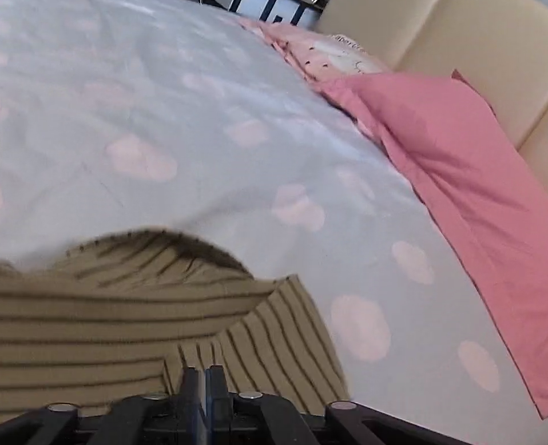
[request] What is the range offset of the surface at [199, 108] behind the surface at [206, 281]? Answer in m. No need to be exact. Answer in a sentence.
[reply] My estimate is 0.27 m.
[request] What distance separates the surface at [145, 304] from the camera? Answer in m. No need to be exact. Tell me briefly.
[reply] Estimated at 0.23 m.
[request] how far away is the surface at [496, 289] from the surface at [206, 281]
Answer in m. No need to be exact. Answer in a sentence.
[reply] That's roughly 0.46 m.
[request] Figure out whether the surface at [445, 324] or the surface at [173, 20] is nearer the camera. Answer in a sentence.
[reply] I'd say the surface at [445, 324].
[request] Tell me how far into the scene the surface at [401, 318] sits, measured from the camera. Answer in m. No need to be exact. Tell me briefly.
[reply] Estimated at 0.39 m.
[request] Let me know the depth of the surface at [496, 289]. Answer in m. No need to be exact. Tell me briefly.
[reply] Maybe 0.54 m.
[request] The surface at [199, 108] to the surface at [445, 324], how far? Answer in m. No need to be exact. Tell me briefly.
[reply] 0.39 m
